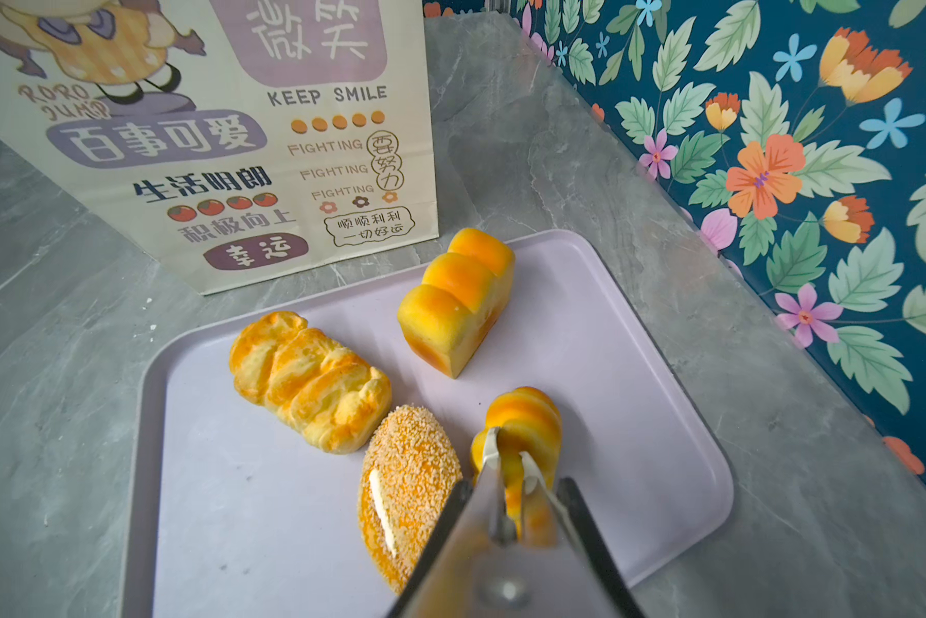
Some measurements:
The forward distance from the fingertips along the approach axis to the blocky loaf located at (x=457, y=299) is 15.5 centimeters.
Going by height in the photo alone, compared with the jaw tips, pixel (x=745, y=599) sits lower.
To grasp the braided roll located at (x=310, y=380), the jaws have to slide left.
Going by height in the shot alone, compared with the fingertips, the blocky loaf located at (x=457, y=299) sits higher.
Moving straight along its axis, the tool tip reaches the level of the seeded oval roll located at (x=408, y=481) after 7.2 centimeters.
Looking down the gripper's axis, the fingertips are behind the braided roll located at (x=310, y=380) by 12.3 centimeters.
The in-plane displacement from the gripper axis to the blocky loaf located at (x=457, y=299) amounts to 3.5 centimeters to the left and 2.0 centimeters down.
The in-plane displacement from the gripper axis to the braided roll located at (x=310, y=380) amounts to 13.3 centimeters to the left and 6.1 centimeters down.
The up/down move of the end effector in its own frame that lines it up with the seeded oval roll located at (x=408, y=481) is 8.7 centimeters down.
